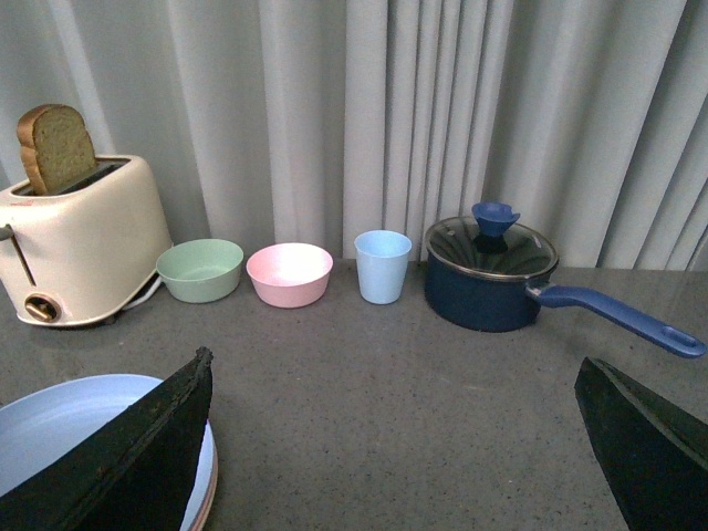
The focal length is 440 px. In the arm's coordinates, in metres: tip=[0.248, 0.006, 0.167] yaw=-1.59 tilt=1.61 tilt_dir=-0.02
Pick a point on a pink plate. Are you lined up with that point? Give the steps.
Pink plate: at (210, 478)
Going straight down, the gripper lands: below the picture
Gap right in the picture ~ -0.121 m
Gap up in the picture ~ 0.139 m
Picture right, in the arm's axes = (cos(yaw), sin(yaw)) = (cos(-1.59), sin(-1.59)) = (-0.019, -1.000)
Picture up, in the arm's axes = (-sin(yaw), cos(yaw)) = (1.000, -0.019)
Move = gap right * picture right + gap up * picture up = -0.121 * (-0.019, -1.000) + 0.139 * (1.000, -0.019) = (0.141, 0.118) m
Goal = tip + move = (0.248, 0.006) + (0.141, 0.118) = (0.389, 0.124) m
Length of the move = sqrt(0.141**2 + 0.118**2) = 0.184 m
Lined up (within 0.02 m)? 0.184 >= 0.02, so no
